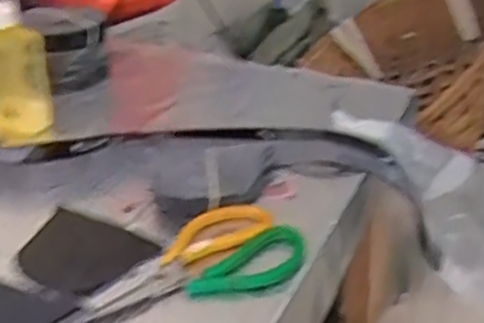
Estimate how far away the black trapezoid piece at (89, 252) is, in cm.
58.0
